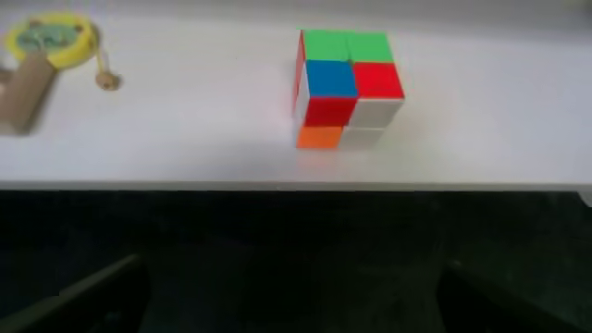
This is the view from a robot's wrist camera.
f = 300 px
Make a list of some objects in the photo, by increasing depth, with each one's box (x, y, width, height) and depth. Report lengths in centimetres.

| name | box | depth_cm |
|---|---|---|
| colorful puzzle cube | [292, 30, 112, 119] | 15.7 |
| yellow wooden rattle drum | [6, 13, 113, 78] | 20.3 |

